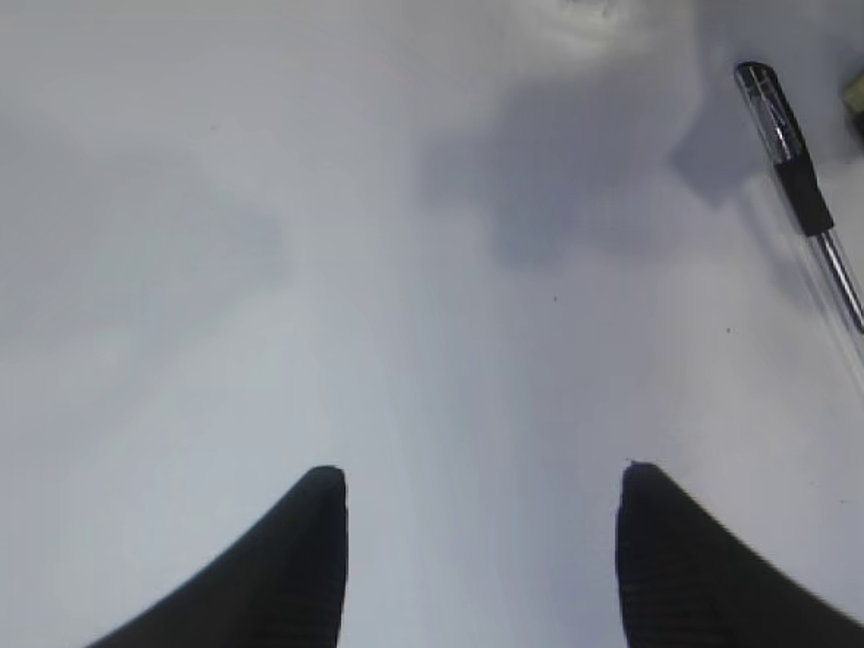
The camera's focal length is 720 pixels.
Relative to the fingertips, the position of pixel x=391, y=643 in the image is lower.
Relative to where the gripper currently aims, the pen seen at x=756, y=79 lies 0.100 m right and 0.062 m up.
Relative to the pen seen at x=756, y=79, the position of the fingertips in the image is lower.
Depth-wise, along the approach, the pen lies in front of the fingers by 0.177 m.
